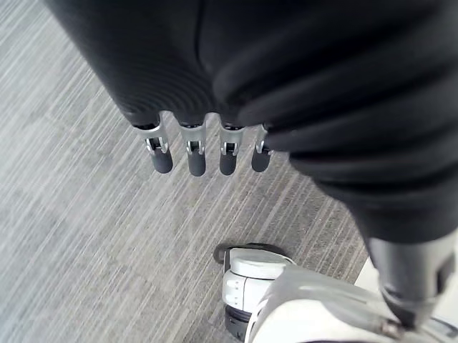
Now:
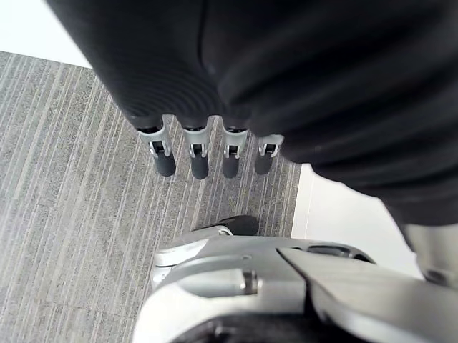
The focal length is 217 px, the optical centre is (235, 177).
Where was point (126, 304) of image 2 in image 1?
[177, 287]
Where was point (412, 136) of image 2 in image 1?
on the gripper
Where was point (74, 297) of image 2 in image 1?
[138, 264]
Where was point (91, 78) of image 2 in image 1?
hidden
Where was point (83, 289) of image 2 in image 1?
[147, 260]
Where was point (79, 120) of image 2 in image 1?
hidden
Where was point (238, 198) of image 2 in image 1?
[306, 228]
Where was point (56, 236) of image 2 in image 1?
[141, 207]
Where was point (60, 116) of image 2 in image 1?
hidden
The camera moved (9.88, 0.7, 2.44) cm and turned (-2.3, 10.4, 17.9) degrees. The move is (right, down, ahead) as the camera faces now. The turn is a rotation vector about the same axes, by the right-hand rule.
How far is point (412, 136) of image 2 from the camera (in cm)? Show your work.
Same point in image 1: it moves with the camera, so can't triangulate
Depth by eye ≈ 5.9 cm
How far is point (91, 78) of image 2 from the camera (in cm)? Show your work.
Same point in image 1: hidden, so can't triangulate
Depth by eye ≈ 57.1 cm
